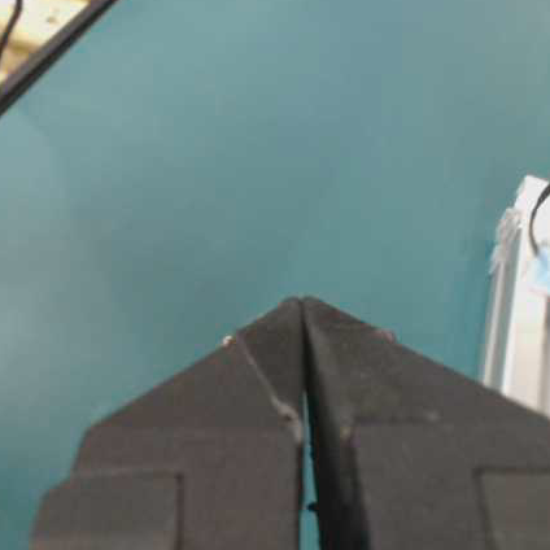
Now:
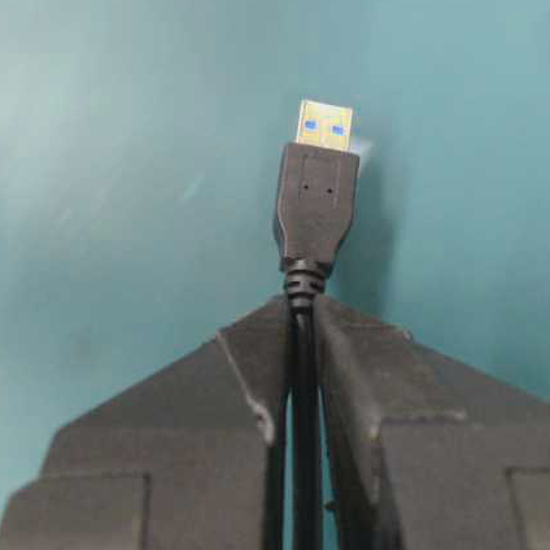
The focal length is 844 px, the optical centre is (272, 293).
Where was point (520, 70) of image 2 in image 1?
hidden
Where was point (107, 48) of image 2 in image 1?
[72, 301]
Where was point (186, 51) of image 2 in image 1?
[129, 316]
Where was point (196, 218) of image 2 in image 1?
hidden
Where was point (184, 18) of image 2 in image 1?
[134, 294]
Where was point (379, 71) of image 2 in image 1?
hidden
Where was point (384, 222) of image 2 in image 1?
hidden
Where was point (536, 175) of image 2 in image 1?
hidden
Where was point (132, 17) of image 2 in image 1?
[97, 284]
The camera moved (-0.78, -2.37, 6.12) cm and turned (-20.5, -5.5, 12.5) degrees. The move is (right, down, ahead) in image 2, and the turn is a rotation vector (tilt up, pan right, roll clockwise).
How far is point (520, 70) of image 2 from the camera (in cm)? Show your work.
In image 1: hidden, so can't triangulate
Depth by eye ≈ 20.0 cm
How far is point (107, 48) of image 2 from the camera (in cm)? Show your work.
In image 1: (72, 301)
Lens distortion: small
Without the rotation = (72, 301) rotated by (20.5, 5.5, -12.5) degrees = (120, 29)
Parallax in y = 29 - 48 = -19 px
Pixels from centre = 29 - 293 = -264 px
Depth = (focal length * move down - pixels from centre * move ahead) / parallax = (844 * (-2.37) - (-264) * 6.12) / (-19) = (-2000.28 - (-1615.68)) / (-19) = -384.6 / (-19) = 20.2 cm
